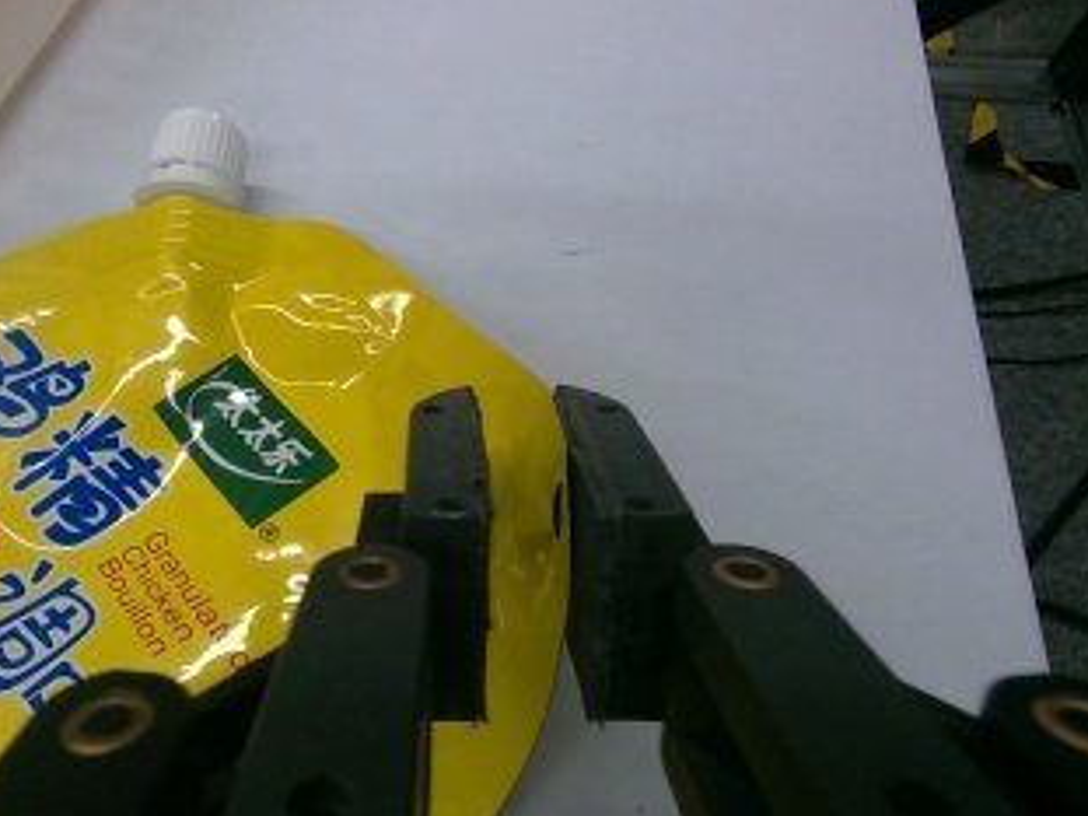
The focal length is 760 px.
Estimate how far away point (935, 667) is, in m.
0.119
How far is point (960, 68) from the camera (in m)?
1.021
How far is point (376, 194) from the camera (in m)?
0.175
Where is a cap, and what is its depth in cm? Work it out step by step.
Location: (197, 166)
Edges: (151, 154), (242, 160)
Size in pixels = √((242 − 151)² + (160 − 154)²) = 91 px
Actual size ≈ 1.8 cm
Depth = focal length × actual size / size in pixels = 760 × 1.8 / 91 = 15.0 cm
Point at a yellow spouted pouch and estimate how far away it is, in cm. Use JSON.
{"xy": [40, 481], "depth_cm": 13.2}
